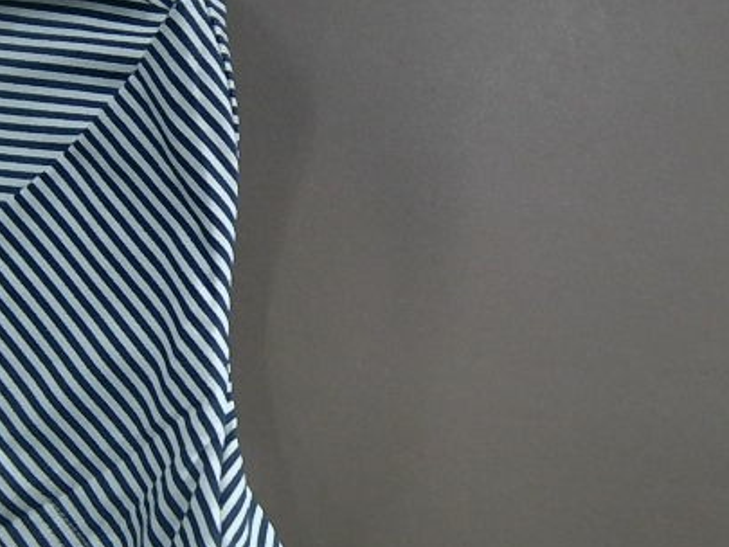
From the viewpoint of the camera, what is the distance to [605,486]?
0.317m

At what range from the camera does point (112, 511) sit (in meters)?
0.306

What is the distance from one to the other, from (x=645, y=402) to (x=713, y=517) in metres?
0.052

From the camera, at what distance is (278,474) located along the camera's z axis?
1.035ft

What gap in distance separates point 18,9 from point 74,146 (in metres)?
0.061

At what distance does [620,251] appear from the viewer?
330 mm

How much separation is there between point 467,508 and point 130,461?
128 millimetres

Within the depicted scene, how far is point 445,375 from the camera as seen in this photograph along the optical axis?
0.322 meters

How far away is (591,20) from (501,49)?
0.039m

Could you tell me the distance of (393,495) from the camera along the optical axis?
0.315 metres

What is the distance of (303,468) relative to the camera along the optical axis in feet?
1.036

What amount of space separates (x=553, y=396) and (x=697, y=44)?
0.511 feet

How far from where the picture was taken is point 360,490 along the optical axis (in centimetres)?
31.5

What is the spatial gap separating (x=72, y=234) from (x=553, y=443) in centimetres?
20.2

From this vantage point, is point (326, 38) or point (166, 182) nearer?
point (166, 182)

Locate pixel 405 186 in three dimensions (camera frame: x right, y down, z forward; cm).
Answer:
(1.6, -3.4, 33.2)

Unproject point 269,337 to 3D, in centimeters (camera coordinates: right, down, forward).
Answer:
(-3.7, 2.5, 32.3)

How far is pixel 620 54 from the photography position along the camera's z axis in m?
0.341

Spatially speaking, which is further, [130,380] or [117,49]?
[117,49]

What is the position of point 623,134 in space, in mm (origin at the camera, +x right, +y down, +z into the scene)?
(104, -56, 336)

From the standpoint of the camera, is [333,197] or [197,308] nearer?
[197,308]
